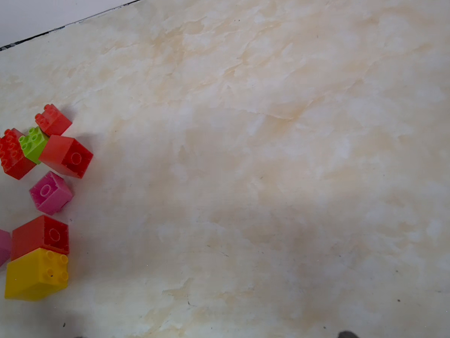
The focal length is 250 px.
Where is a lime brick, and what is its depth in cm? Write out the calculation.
Position in the image: (33, 144)
Endpoints: (24, 155), (46, 136)
Size in the image = sqrt((46 - 24)^2 + (155 - 136)^2) = 29 px
True size ≈ 3.5 cm
Depth = focal length * true size / size in the image = 250 * 3.5 / 29 = 30.2 cm
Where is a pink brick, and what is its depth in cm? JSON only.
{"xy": [50, 192], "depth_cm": 27.9}
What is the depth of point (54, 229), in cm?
26.1
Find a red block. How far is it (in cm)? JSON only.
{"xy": [40, 236], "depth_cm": 24.5}
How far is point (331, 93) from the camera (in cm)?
24.7
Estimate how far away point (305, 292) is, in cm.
19.0
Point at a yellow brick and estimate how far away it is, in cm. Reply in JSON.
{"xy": [36, 274], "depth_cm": 22.9}
